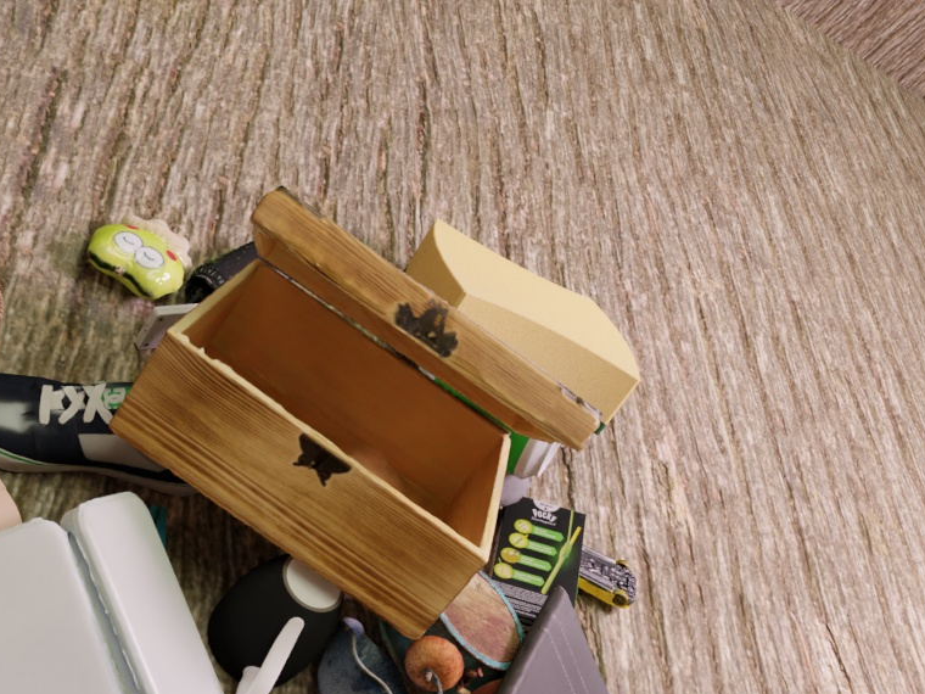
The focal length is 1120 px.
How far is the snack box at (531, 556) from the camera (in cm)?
106.1
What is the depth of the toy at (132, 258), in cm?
103.9
